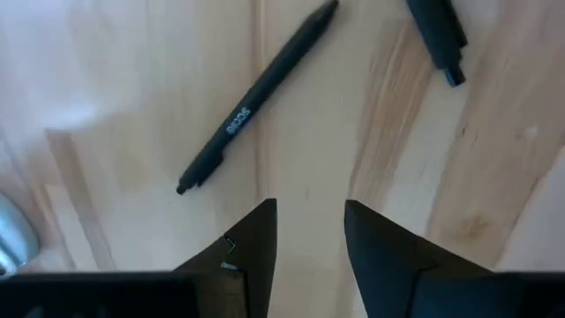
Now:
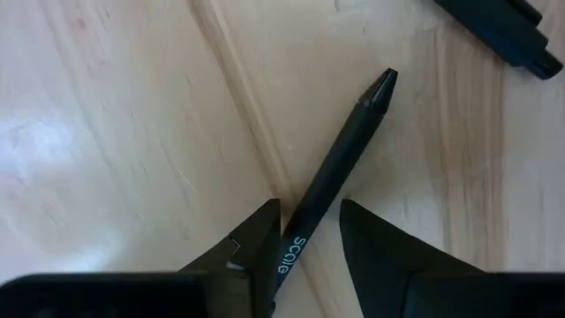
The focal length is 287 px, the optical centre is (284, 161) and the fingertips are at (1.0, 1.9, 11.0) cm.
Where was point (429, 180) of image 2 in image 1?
[357, 128]
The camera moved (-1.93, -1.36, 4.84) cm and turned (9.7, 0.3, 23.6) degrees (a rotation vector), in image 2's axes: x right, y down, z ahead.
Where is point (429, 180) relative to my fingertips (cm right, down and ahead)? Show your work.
Same point in image 1: (357, 128)
Lens distortion: small
Without the rotation = (357, 128) rotated by (-9.7, -0.3, -23.6) degrees = (345, 150)
Parallax in x = 345 - 429 = -84 px
Pixels from centre = 345 - 284 = 61 px
Depth = (focal length * move right - pixels from centre * move ahead) / parallax = (287 * (-1.93) - 61 * 4.84) / (-84) = (-553.91 - 295.24) / (-84) = -849.15 / (-84) = 10.1 cm
Right of the camera = (x - centre x) * depth / focal length = (429 - 284) * 10.1 / 287 = 5.1 cm
Down from the camera = (y - centre y) * depth / focal length = (180 - 161) * 10.1 / 287 = 0.7 cm
Offset = (right, down, depth) - fingertips = (5.1, 0.7, 10.1) - (1.0, 1.9, 11.0) = (4.1, -1.2, -0.9) cm
Between the fingers? maybe
